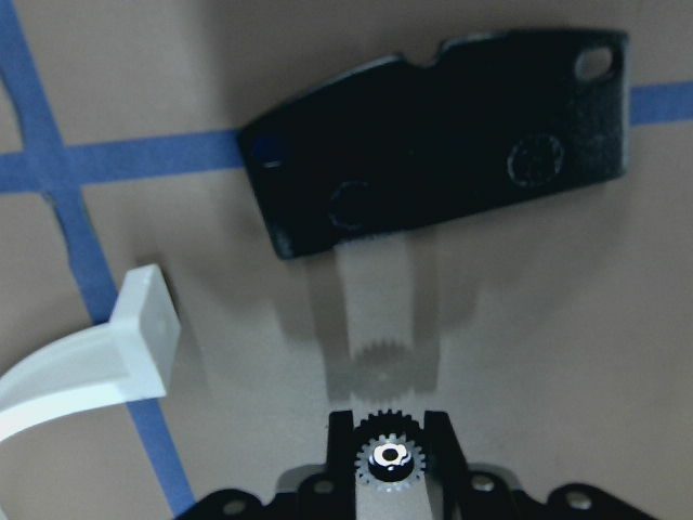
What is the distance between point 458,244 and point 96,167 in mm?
95

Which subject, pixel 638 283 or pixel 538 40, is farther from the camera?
pixel 638 283

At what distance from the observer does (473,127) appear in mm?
113

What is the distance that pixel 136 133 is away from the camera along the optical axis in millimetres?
118

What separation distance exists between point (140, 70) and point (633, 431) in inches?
8.00

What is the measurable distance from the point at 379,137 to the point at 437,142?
0.014m

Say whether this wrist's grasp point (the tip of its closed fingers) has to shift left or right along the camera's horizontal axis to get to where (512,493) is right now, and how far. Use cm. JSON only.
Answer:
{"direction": "right", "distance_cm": 2.5}

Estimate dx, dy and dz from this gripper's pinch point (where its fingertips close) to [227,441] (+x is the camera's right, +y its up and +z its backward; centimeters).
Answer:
(-5.4, -0.3, -0.9)

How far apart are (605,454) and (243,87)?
0.613 feet

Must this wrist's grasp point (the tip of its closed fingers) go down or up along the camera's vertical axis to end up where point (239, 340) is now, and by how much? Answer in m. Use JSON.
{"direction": "up", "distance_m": 0.034}

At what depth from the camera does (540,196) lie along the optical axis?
124mm

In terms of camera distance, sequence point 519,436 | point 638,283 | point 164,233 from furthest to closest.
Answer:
point 519,436 → point 638,283 → point 164,233

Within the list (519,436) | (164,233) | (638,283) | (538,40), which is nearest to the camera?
(538,40)

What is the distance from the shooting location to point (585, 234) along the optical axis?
0.466 feet

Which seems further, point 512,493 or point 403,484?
point 403,484

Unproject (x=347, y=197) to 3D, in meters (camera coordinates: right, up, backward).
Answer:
(-0.001, 0.015, -0.120)

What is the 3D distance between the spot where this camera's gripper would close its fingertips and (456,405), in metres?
0.027

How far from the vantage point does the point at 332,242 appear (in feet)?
0.412

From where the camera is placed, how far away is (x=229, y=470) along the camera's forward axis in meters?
0.176

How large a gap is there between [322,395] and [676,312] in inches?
4.64

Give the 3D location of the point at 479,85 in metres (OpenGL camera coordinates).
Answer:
(0.028, 0.038, -0.109)

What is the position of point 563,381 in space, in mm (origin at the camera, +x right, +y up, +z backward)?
(72, -42, -171)

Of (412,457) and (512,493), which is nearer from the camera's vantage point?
(512,493)

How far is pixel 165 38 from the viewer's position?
0.356 ft

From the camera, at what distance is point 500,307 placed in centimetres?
15.1

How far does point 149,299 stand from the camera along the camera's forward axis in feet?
0.398

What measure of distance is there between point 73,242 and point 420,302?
9.6 cm
